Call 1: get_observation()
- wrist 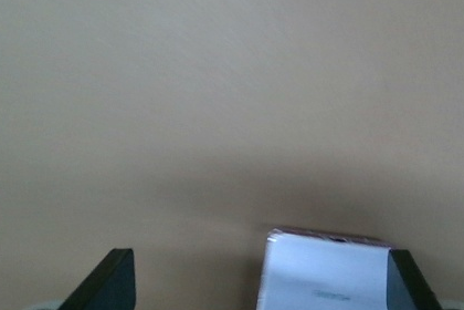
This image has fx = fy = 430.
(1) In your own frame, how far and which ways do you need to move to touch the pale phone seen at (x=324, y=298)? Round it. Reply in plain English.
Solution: Relative to the jaws and in their own frame, the pale phone seen at (x=324, y=298) is 3 cm to the right, 3 cm down and 3 cm forward.
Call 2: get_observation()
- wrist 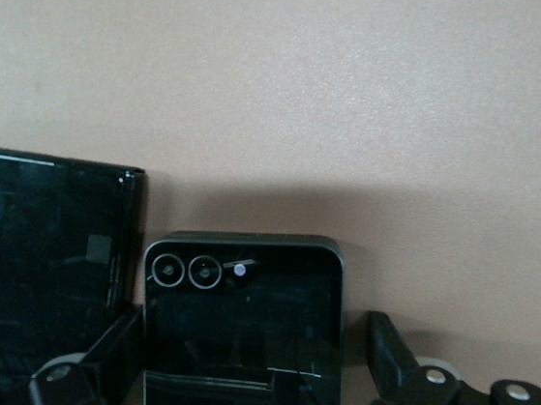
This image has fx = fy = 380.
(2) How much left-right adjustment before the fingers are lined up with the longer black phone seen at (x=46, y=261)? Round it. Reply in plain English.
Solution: The off-center distance of the longer black phone seen at (x=46, y=261) from the gripper centerline is 8 cm to the left.
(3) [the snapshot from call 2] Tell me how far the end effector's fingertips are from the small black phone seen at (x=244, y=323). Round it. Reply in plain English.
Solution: From the fingertips, the distance to the small black phone seen at (x=244, y=323) comes to 4 cm.
